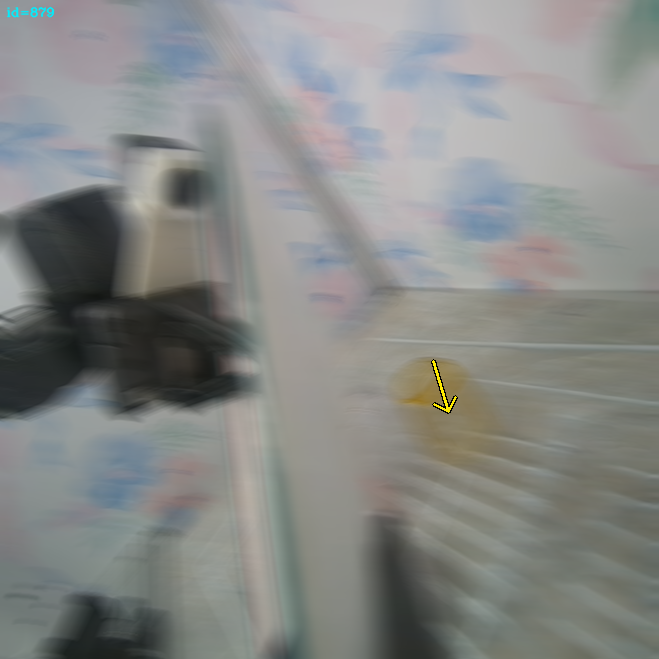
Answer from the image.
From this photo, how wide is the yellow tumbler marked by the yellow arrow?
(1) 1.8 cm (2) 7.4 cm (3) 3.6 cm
(2) 7.4 cm
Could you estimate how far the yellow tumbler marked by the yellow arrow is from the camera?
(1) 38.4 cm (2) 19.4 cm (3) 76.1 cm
(1) 38.4 cm
